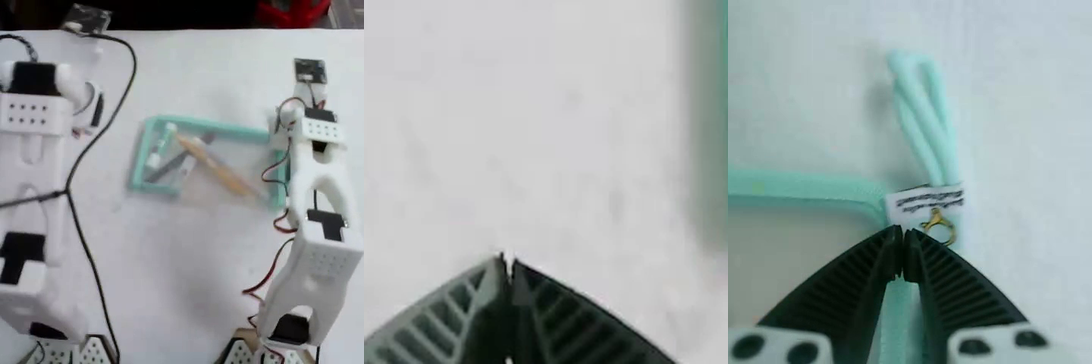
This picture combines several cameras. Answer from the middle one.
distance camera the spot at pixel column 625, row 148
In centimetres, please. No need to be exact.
It's about 27 cm away.
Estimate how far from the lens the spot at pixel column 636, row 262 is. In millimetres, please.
Depth: 273 mm.
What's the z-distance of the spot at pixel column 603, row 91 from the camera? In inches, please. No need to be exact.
Estimated at 11 in.
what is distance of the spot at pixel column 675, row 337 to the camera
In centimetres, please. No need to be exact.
27 cm from the camera.
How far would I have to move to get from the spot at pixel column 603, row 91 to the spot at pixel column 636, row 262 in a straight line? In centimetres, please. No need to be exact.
That's roughly 6 cm.
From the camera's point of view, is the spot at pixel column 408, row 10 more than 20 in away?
nope
